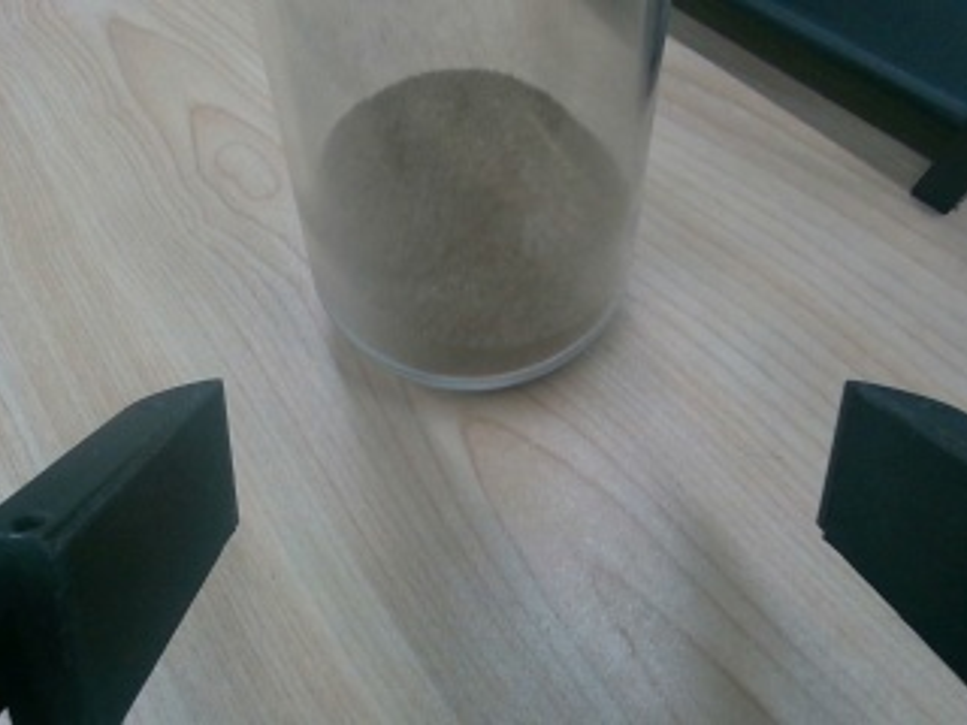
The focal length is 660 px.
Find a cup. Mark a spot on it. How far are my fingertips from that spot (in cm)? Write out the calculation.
Where the fingertips would meet: at (519, 400), depth ~ 11.2 cm
Cup: at (466, 110), depth ~ 7.6 cm
Ahead = object depth - fingertip depth = 7.6 - 11.2 = -3.6 cm
Right of the fingertips ~ -0.9 cm
Down from the fingertips ~ -3.6 cm
Distance = sqrt(ahead**2 + right**2 + down**2) = sqrt((-3.6)**2 + (-0.9)**2 + (-3.6)**2) = 5.2 cm
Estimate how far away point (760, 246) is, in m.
0.131
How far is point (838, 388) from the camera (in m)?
0.116
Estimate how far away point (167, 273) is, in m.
0.134
